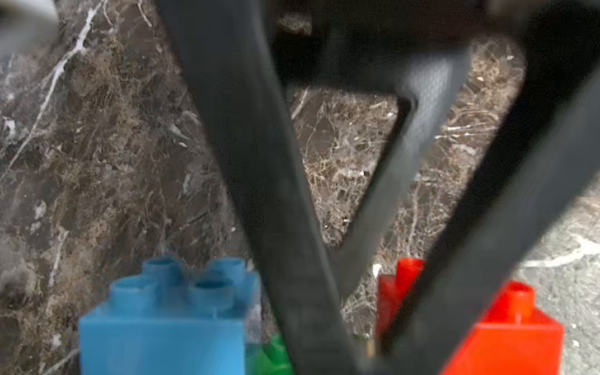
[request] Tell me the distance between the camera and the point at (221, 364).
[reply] 2.8 in
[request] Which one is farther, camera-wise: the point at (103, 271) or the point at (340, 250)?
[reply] the point at (103, 271)
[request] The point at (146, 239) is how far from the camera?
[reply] 11.2 in
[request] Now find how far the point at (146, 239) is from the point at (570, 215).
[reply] 11.3 in
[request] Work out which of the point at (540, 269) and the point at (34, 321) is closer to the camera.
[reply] the point at (540, 269)
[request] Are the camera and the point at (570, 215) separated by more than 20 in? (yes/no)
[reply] no
